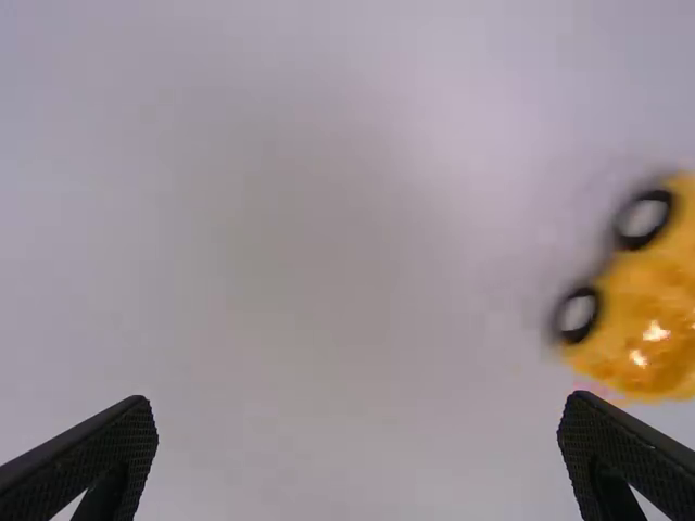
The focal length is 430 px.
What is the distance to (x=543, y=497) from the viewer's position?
236mm

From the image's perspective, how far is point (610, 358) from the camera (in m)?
0.19

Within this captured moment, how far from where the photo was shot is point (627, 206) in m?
0.19

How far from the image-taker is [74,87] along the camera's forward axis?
17.9 centimetres

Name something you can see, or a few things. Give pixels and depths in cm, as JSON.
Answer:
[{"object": "yellow car", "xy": [635, 315], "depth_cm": 17.9}]

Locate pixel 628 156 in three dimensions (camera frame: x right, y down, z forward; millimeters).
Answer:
(117, -46, 181)

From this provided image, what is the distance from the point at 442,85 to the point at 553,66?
1.78 inches

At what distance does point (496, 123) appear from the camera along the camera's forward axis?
0.586 ft

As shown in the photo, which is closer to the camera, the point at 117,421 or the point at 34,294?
the point at 117,421

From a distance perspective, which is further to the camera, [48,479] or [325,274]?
[325,274]

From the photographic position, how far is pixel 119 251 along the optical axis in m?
0.20

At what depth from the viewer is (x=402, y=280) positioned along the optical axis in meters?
0.20

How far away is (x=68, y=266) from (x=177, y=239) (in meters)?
0.06

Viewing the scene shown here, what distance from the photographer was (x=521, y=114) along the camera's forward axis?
0.581 ft

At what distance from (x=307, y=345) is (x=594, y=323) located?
133mm

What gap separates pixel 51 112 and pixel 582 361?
10.19 inches

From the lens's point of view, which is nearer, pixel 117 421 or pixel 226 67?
pixel 117 421

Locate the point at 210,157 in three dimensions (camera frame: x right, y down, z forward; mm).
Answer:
(-65, -47, 186)
